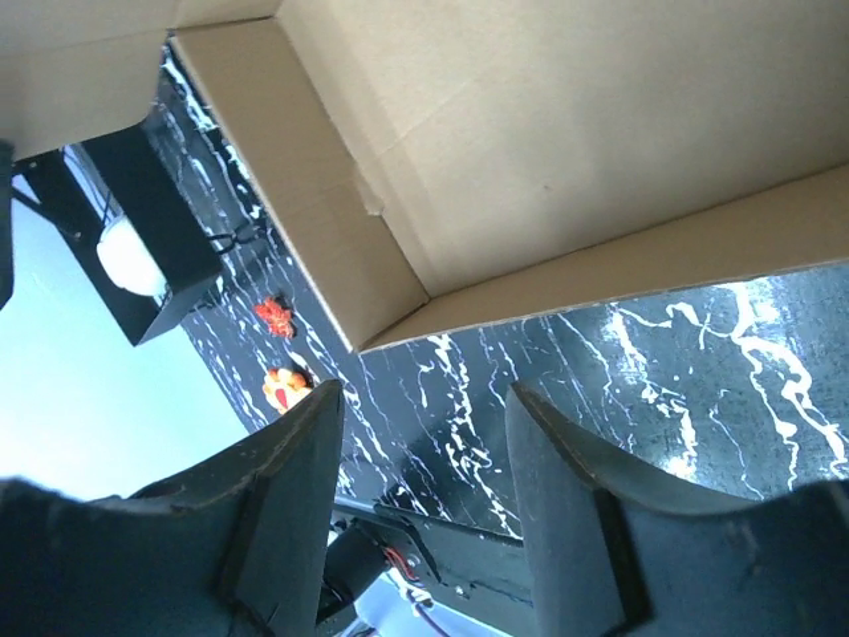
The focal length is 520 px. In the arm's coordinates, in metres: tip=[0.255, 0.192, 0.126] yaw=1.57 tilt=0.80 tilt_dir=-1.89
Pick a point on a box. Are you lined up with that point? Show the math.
Box: pixel (472, 162)
Where the gripper would land if lowered vertically: (561, 291)
Gap right in the image ≈ -0.075 m
Gap up in the image ≈ 0.021 m
Image right, in the arm's axes = (cos(yaw), sin(yaw)) = (cos(1.57), sin(1.57)) = (0.001, 1.000)
Image up, in the arm's axes = (-sin(yaw), cos(yaw)) = (-1.000, 0.001)
Move = gap right * image right + gap up * image up = -0.075 * (0.001, 1.000) + 0.021 * (-1.000, 0.001) = (-0.021, -0.075) m
Goal = tip + move = (0.255, 0.192) + (-0.021, -0.075) = (0.234, 0.117) m
Distance to move = sqrt((-0.021)^2 + (-0.075)^2) = 0.078 m
Lined up (within 0.02 m)? 0.078 >= 0.02, so no
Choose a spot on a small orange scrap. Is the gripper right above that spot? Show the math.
Small orange scrap: pixel (269, 311)
Where the gripper would land if lowered vertically: (561, 291)
Gap right in the image ≈ -0.303 m
Gap up in the image ≈ -0.171 m
Image right, in the arm's axes = (cos(yaw), sin(yaw)) = (cos(1.57), sin(1.57)) = (0.001, 1.000)
Image up, in the arm's axes = (-sin(yaw), cos(yaw)) = (-1.000, 0.001)
Move = gap right * image right + gap up * image up = -0.303 * (0.001, 1.000) + (-0.171) * (-1.000, 0.001) = (0.171, -0.303) m
Goal = tip + move = (0.255, 0.192) + (0.171, -0.303) = (0.426, -0.111) m
Distance to move = sqrt(0.171^2 + (-0.303)^2) = 0.348 m
Lined up (within 0.02 m)? 0.348 >= 0.02, so no
